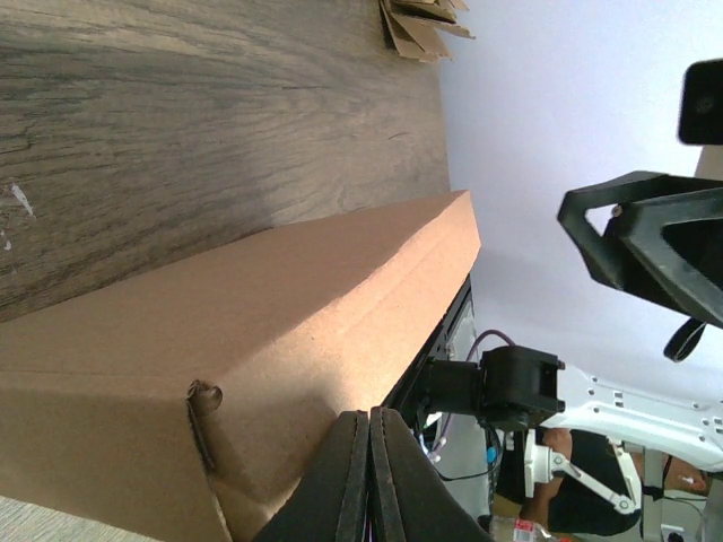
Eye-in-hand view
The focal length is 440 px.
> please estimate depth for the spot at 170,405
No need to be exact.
0.07 m
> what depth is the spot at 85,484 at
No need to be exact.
0.09 m
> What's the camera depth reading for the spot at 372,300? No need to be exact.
0.11 m
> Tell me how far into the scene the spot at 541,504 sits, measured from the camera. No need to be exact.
1.48 m
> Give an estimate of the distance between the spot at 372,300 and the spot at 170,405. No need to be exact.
0.06 m
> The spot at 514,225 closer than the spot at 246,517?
nope
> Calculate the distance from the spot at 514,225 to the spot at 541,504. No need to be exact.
1.18 m
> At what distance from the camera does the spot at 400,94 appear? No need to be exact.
0.51 m
